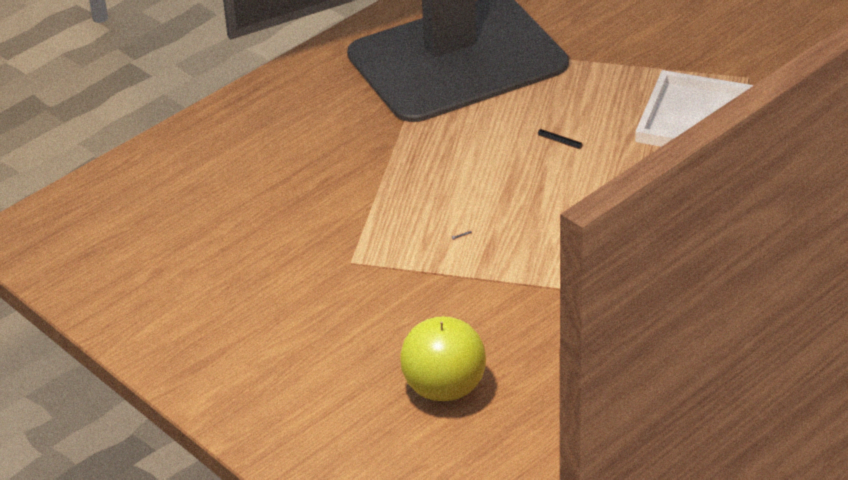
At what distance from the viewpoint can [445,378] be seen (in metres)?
2.05

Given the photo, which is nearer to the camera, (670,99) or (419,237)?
(419,237)

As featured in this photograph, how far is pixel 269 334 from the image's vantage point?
2174 mm

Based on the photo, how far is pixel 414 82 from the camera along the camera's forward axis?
2463 mm

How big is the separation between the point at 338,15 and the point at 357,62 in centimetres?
135.2

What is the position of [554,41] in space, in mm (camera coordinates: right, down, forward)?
(151, -229, 2514)

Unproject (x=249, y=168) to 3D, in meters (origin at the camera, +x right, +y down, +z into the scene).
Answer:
(-0.191, -0.078, 2.377)

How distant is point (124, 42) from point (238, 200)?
5.005 ft

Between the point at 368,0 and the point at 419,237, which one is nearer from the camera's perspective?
the point at 419,237

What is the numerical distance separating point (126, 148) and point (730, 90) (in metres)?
0.68

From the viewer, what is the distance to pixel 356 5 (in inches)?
151.72

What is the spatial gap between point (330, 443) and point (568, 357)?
61.4cm

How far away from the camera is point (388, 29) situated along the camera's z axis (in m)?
2.54

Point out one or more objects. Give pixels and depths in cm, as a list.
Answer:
- monitor (431, 51): 249.8 cm

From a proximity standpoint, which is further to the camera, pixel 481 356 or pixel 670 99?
pixel 670 99

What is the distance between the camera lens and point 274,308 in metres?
2.20

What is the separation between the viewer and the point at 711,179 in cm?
148.2

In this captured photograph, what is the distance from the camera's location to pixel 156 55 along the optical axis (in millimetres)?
3762
